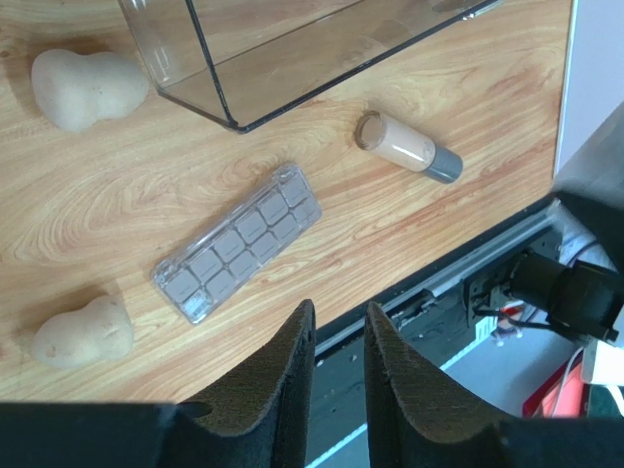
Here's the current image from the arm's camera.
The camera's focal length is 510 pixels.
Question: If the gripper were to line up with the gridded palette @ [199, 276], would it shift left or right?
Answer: Confirmed: left.

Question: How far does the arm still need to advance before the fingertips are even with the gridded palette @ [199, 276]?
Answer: Roughly 5.0 in.

